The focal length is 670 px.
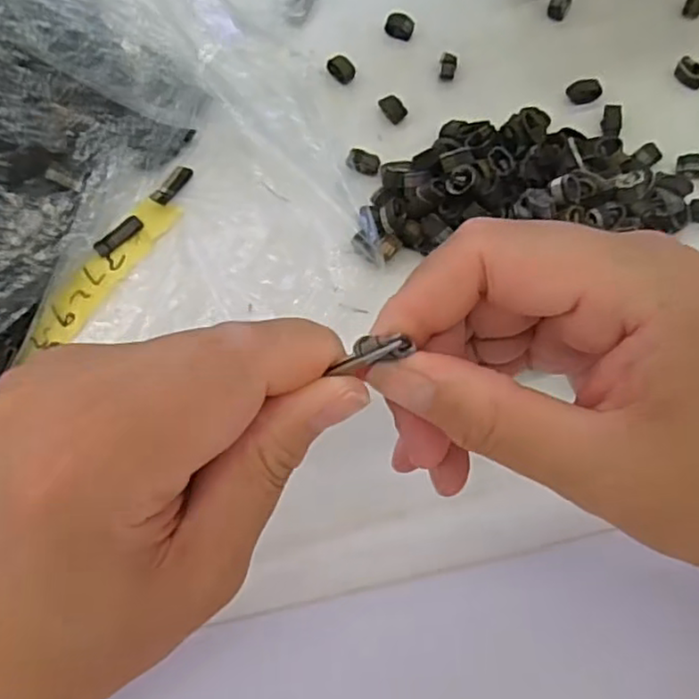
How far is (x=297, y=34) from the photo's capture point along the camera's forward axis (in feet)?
1.35

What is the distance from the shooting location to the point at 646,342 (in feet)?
0.55

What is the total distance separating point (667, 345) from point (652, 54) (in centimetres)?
30.7

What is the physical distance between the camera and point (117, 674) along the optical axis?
192 mm

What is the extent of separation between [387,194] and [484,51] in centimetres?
12.5

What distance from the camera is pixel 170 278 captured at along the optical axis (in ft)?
1.14

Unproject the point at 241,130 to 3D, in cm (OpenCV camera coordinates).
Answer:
(-5.9, -12.0, 36.7)

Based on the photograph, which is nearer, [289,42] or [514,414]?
[514,414]

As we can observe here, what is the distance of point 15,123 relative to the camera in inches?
12.85

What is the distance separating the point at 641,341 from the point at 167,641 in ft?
0.50

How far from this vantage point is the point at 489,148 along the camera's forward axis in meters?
0.35

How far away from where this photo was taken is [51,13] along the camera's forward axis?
328mm

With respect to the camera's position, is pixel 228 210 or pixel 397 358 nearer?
pixel 397 358

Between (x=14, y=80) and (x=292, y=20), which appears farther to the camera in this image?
(x=292, y=20)

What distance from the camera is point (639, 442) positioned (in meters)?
0.17

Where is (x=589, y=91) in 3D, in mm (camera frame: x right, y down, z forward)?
(138, -148, 384)

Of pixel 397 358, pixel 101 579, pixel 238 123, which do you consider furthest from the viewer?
pixel 238 123

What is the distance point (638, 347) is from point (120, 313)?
265mm

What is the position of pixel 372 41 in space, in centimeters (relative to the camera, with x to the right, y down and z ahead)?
(1.4, -19.0, 41.2)

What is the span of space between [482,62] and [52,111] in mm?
244

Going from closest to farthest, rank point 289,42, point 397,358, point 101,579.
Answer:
point 101,579
point 397,358
point 289,42

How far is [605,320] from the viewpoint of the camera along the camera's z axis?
17.0 centimetres

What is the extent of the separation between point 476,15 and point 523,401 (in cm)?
32.8
